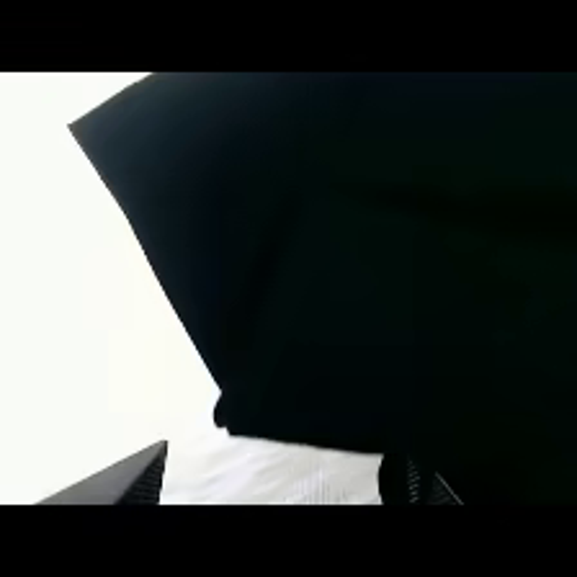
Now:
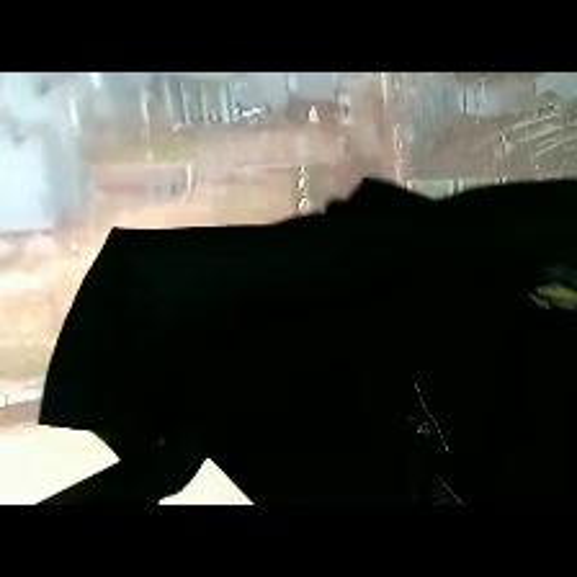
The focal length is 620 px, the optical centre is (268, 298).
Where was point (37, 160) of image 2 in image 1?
out of view
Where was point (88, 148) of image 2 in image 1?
out of view
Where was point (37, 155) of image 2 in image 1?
out of view
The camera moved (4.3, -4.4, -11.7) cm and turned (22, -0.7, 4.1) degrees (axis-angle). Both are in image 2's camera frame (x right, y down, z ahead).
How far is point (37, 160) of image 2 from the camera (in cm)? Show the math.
Same point in image 1: out of view, so can't triangulate
Depth by eye: about 25.5 cm
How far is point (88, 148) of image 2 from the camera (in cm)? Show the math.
Same point in image 1: out of view, so can't triangulate
Depth by eye: about 26.5 cm
